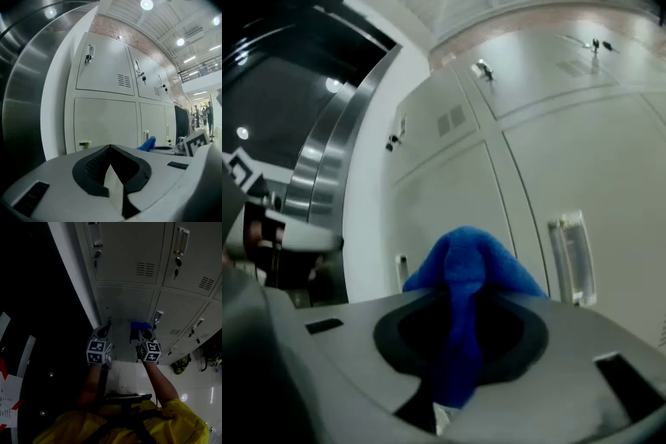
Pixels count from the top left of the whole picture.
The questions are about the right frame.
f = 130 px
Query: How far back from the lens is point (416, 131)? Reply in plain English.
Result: The range from the camera to point (416, 131) is 30.7 cm.
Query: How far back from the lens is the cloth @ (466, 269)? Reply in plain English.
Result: The range from the camera to the cloth @ (466, 269) is 9.1 cm.
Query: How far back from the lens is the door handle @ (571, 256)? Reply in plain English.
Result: The range from the camera to the door handle @ (571, 256) is 10.0 cm.
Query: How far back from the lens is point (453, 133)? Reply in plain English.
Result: The range from the camera to point (453, 133) is 22.4 cm.
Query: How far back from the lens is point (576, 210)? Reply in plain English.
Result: The range from the camera to point (576, 210) is 10.0 cm.
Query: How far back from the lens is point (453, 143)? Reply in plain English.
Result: The range from the camera to point (453, 143) is 22.0 cm.
